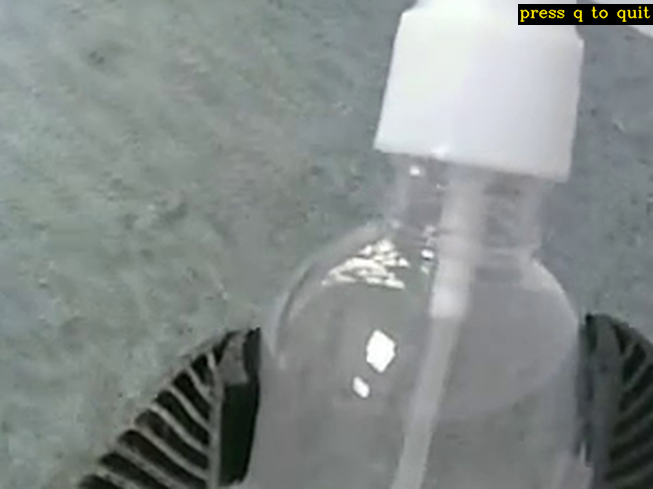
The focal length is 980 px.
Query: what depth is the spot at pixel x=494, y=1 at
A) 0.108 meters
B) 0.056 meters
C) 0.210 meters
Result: A
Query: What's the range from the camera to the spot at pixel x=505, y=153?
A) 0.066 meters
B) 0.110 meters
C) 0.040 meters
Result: B
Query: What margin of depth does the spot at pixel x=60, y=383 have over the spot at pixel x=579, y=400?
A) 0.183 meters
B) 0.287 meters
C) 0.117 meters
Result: B
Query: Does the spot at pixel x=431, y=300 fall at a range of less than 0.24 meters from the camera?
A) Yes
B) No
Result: A
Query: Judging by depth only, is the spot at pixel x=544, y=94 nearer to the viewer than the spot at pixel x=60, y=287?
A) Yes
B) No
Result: A
